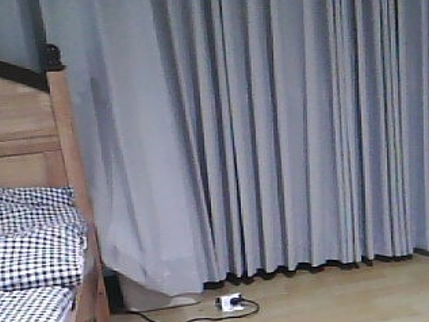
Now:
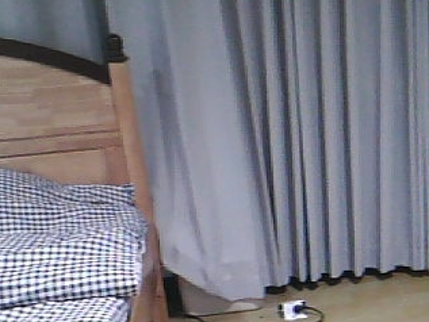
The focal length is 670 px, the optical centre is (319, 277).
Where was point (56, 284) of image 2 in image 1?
[4, 275]
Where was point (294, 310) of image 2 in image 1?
[231, 303]
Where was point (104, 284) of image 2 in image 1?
[50, 274]
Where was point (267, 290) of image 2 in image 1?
[205, 285]
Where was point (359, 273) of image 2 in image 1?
[292, 268]
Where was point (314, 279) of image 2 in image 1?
[250, 274]
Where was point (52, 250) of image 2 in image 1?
out of view
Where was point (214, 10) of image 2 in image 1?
[147, 21]
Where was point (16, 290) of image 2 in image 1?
out of view
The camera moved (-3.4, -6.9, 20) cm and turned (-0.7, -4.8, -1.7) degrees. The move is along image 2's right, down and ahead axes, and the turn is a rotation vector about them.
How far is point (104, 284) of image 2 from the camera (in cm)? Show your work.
Match in image 1: (50, 274)
Lens distortion: small
Corrected for the turn = (50, 274) rotated by (0.7, 4.8, 1.7) degrees = (113, 259)
Shift in y = 259 - 284 = -25 px
Pixels from centre = 259 - 277 = -18 px
Depth = (focal length × move down - pixels from centre × move ahead) / shift = (670 × (-6.9) - (-18) × 20) / (-25) = (-4623 - (-360)) / (-25) = -4263 / (-25) = 170.5 cm
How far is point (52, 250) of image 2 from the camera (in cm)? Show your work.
Match in image 1: out of view, so can't triangulate
Depth ≈ 177.5 cm
